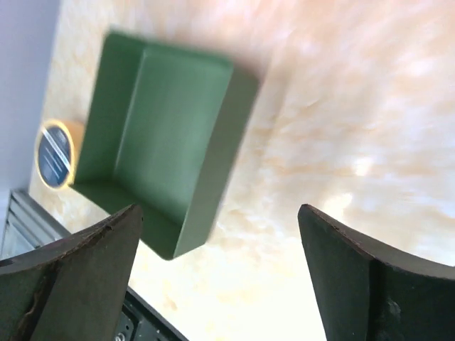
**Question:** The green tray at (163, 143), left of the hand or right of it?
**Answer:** Left

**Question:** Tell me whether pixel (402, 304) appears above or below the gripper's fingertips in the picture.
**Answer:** Below

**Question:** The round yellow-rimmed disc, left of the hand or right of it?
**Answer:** Left

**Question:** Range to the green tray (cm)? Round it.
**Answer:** 35 centimeters

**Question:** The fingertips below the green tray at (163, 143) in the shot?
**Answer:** Yes

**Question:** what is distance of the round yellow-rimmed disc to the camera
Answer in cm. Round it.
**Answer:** 41 centimeters

